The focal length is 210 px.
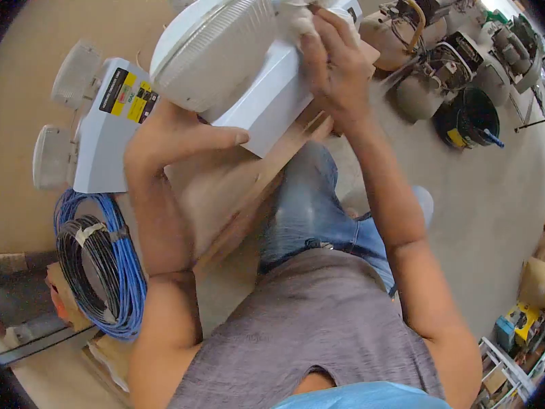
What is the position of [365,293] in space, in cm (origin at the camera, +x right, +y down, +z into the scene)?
(14.7, 14.1, 28.8)

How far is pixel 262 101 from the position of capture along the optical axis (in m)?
0.212

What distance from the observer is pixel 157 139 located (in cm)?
18.4

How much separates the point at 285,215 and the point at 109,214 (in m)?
0.430

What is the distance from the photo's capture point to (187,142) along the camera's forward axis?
192 millimetres

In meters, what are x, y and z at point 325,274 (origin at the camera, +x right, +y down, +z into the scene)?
(0.090, 0.121, 0.340)

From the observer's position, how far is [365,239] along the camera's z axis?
1.552 ft

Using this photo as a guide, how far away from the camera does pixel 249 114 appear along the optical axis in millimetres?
213

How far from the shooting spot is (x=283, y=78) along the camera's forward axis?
0.673ft

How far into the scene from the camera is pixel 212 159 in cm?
36.8

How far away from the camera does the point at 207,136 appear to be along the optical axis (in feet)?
0.647

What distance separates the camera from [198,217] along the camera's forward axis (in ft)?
1.244

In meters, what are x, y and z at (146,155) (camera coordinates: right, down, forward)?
(-0.132, -0.051, 0.187)
